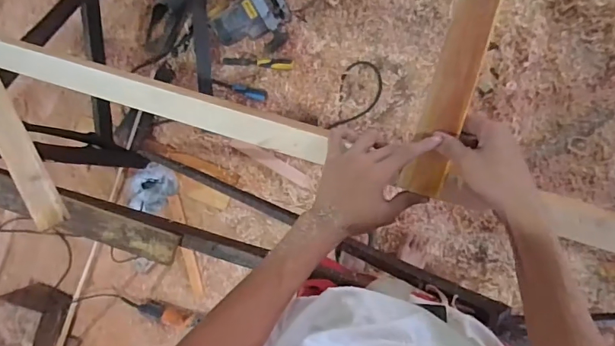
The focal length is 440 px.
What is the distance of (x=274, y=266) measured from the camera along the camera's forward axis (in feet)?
1.516

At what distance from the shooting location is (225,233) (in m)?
1.498

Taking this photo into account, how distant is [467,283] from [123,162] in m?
1.131

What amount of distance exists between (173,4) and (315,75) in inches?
21.06

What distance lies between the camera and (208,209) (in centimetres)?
149.4

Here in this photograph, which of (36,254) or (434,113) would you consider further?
(36,254)

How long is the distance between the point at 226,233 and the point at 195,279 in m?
0.182

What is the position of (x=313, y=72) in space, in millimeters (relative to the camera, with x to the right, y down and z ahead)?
(22, -336, 1465)

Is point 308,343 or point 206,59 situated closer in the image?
point 308,343

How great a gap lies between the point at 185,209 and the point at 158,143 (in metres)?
0.246

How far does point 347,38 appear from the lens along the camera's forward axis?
1.445 m

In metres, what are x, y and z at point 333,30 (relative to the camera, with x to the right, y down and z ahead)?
(0.088, -0.473, 1.455)

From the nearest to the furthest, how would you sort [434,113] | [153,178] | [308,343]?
[308,343] → [434,113] → [153,178]

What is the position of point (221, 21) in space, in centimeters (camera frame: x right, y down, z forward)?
(-27.4, -48.3, 139.4)

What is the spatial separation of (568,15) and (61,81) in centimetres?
141.3

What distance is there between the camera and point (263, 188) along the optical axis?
148.9 cm

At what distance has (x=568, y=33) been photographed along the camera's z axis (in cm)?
135.8

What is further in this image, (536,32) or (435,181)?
(536,32)

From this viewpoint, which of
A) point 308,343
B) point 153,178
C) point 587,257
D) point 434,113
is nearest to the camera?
point 308,343

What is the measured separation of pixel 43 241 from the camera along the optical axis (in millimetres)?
1550

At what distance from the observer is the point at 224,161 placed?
1.512m

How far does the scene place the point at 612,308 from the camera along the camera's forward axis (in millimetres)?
1320

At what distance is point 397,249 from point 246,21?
867mm
